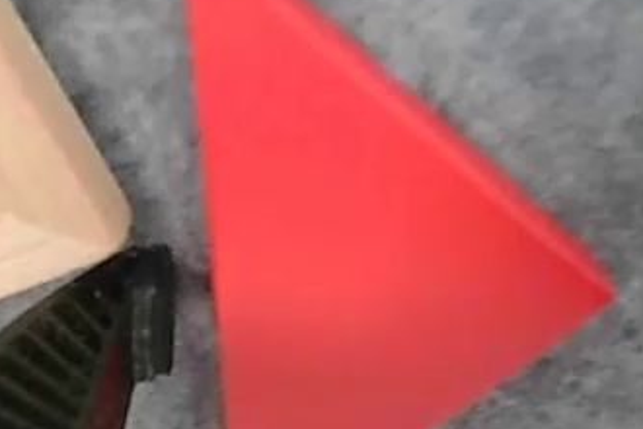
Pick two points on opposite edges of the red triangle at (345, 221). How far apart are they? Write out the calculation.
Real size ~ 3.9 cm
Endpoints: (212, 233), (534, 204)
Size in the image = sqrt((534 - 212)**2 + (233 - 204)**2) = 323 px
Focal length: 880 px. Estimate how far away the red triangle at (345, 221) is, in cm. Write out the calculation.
Depth = focal length * real size / size in the image = 880 * 3.9 / 323 = 10.6 cm
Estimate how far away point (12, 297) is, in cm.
11.9
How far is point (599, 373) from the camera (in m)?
0.124
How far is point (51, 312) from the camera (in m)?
0.102
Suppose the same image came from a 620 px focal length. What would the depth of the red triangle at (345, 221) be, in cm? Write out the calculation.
Depth = focal length * real size / size in the image = 620 * 3.9 / 323 = 7.5 cm
